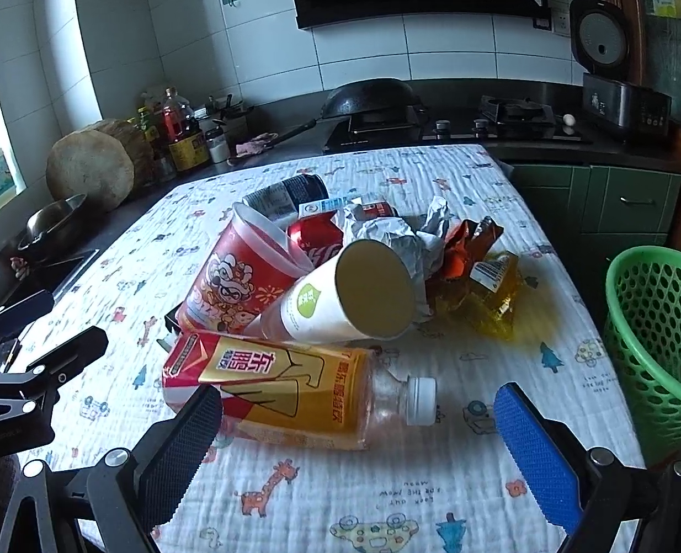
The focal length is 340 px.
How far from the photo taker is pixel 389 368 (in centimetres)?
25.7

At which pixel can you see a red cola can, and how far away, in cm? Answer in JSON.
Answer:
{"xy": [316, 238], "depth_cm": 33.0}

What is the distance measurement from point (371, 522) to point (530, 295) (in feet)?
0.796

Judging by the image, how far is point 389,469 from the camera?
0.190m

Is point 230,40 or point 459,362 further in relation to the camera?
point 230,40

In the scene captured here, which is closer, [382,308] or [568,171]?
[382,308]

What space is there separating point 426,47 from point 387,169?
76.9 cm

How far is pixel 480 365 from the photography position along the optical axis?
0.240m

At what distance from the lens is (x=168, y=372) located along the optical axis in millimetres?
203

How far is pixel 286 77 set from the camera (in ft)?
3.697

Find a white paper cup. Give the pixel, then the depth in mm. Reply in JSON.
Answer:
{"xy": [351, 297], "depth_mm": 204}

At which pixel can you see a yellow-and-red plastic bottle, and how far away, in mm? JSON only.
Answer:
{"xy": [290, 397], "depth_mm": 181}

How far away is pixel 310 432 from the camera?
0.589ft

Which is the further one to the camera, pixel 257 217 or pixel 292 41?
pixel 292 41

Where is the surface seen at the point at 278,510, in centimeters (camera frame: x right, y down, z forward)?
(-4.2, 14.9, 17.8)

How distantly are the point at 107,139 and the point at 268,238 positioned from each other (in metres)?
0.891

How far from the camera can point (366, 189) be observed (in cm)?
54.7

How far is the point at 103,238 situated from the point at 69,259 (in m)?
0.114

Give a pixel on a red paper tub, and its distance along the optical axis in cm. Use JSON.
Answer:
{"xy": [233, 279], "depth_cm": 25.6}

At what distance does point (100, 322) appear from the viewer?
1.280 ft

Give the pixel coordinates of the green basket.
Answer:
(680,336)

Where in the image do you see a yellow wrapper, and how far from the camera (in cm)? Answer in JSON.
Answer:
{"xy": [488, 292], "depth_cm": 23.4}

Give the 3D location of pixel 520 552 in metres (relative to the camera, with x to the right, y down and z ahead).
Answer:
(0.101, 0.156, 0.123)
